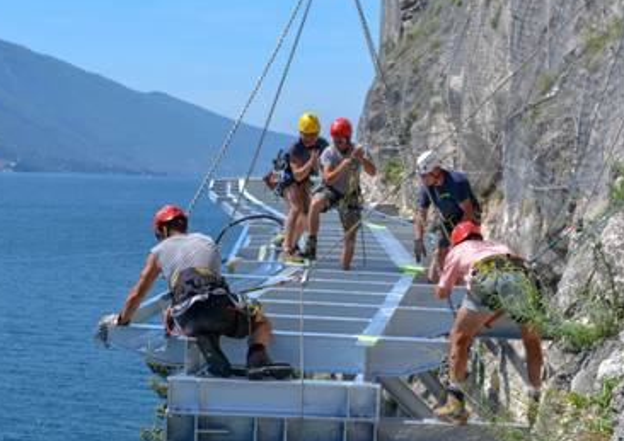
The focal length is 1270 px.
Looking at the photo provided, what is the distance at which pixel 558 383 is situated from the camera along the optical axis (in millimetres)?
8532

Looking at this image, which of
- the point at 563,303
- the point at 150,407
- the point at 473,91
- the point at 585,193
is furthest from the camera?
the point at 150,407

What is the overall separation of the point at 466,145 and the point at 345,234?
526 cm

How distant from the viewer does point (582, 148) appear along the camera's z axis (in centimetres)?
1333

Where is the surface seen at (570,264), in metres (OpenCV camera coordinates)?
(1.94, 0.33, 9.53)

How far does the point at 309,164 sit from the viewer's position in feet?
47.7

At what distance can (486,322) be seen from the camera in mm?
9521

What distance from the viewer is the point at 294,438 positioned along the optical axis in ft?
32.0

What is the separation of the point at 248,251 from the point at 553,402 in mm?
9641

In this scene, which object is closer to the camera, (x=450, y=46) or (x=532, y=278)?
(x=532, y=278)

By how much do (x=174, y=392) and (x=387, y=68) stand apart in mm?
25167

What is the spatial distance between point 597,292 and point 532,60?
30.3ft

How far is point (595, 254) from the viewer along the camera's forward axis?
871cm

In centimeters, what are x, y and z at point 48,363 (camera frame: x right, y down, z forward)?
(-931, 506, 4525)

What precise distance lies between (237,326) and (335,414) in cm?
105

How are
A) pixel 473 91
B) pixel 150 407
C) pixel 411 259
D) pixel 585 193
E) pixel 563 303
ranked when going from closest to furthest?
1. pixel 563 303
2. pixel 585 193
3. pixel 411 259
4. pixel 473 91
5. pixel 150 407

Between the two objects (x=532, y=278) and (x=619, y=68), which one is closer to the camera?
(x=532, y=278)

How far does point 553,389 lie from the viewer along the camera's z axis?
27.8ft

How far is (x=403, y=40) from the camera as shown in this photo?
35024 millimetres

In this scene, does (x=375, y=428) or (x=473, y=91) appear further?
(x=473, y=91)

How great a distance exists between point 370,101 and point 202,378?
27115mm

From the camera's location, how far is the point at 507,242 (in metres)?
15.9

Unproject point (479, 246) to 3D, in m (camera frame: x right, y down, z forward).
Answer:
(1.29, 0.20, 9.77)
